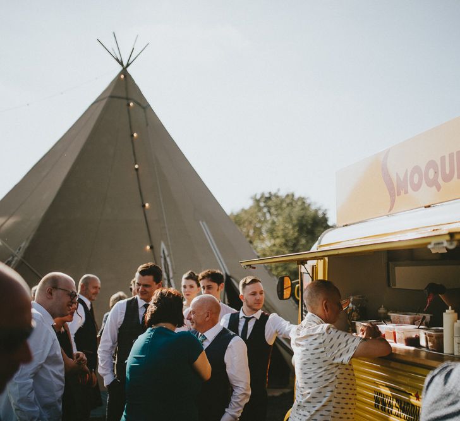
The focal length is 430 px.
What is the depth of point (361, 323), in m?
3.391
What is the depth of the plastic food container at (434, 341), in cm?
274.6
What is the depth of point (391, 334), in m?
3.150
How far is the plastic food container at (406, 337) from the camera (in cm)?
297.1
